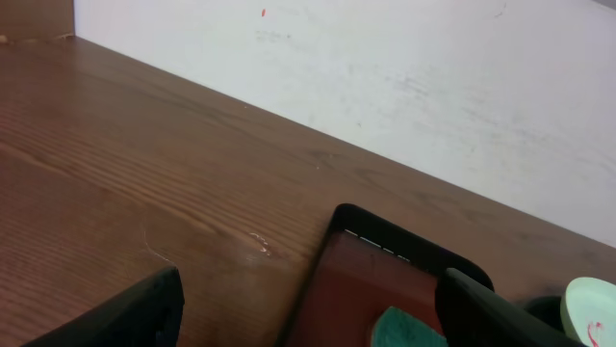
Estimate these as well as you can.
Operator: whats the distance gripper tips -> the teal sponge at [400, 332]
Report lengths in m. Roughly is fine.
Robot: ~0.20 m
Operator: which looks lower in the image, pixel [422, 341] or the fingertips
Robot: pixel [422, 341]
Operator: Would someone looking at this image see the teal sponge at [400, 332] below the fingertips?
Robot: yes
